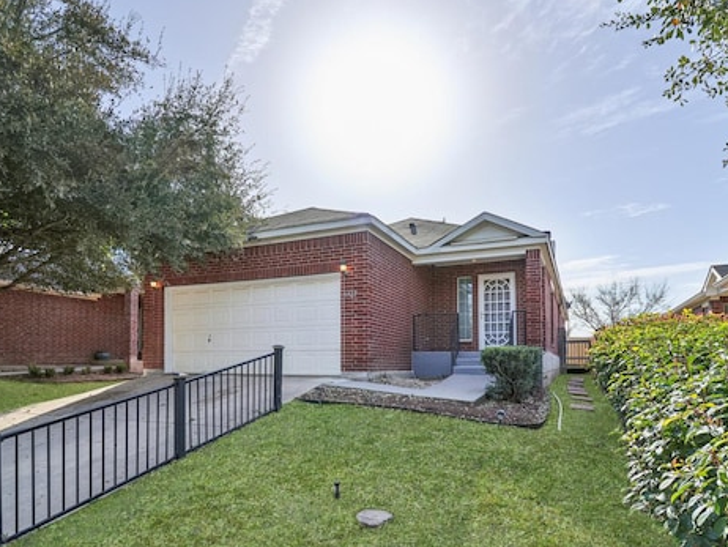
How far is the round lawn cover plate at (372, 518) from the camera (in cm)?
439.8
